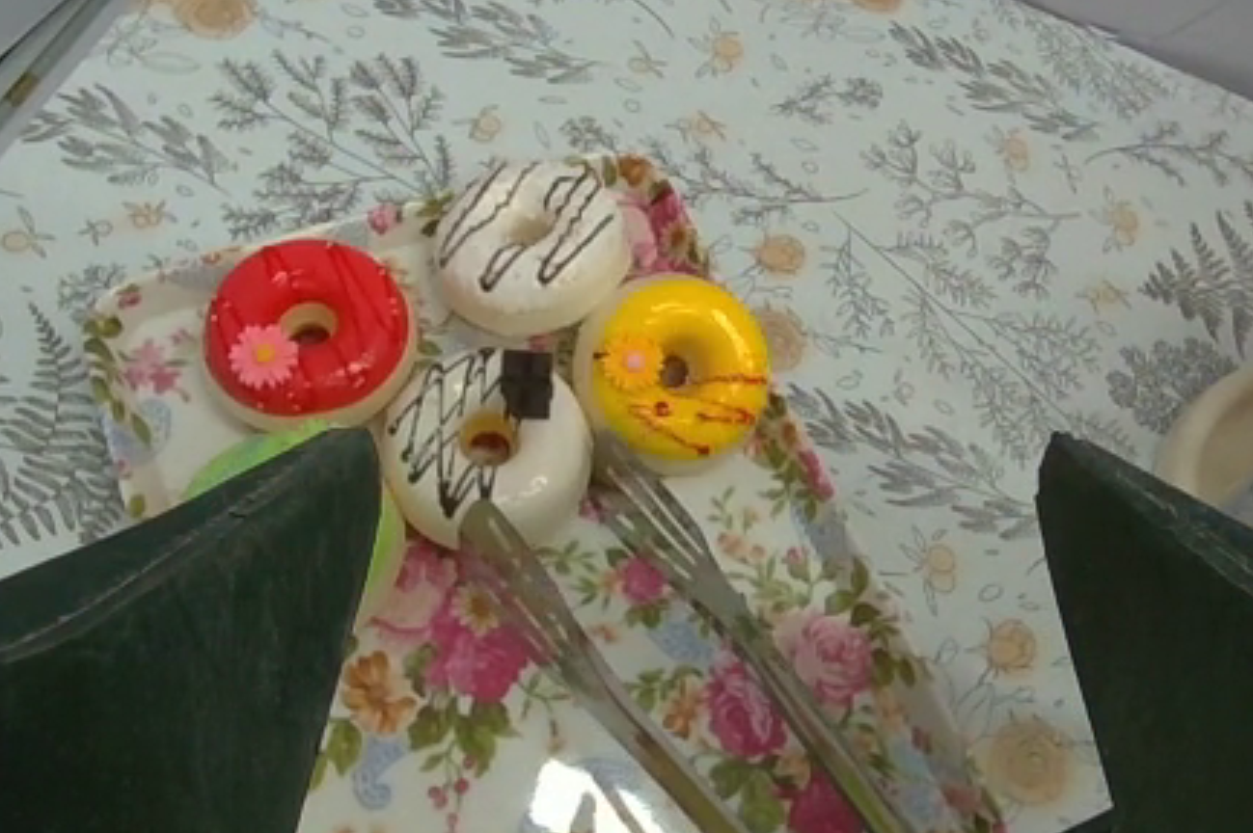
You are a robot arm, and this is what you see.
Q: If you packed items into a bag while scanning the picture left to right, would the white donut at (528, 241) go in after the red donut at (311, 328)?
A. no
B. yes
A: B. yes
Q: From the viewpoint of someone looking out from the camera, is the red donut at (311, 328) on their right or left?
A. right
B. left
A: B. left
